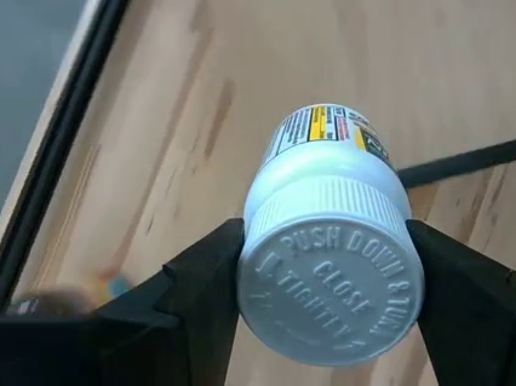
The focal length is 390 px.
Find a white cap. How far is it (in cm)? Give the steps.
Location: (331, 272)
Edges: (239, 270), (422, 270)
Size in the image = 422 - 239 = 183 px
Physical size ≈ 3.9 cm
Depth = focal length × physical size / size in the image = 390 × 3.9 / 183 = 8.3 cm
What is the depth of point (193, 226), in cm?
38.7
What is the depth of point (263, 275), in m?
0.085
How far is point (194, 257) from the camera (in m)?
0.080
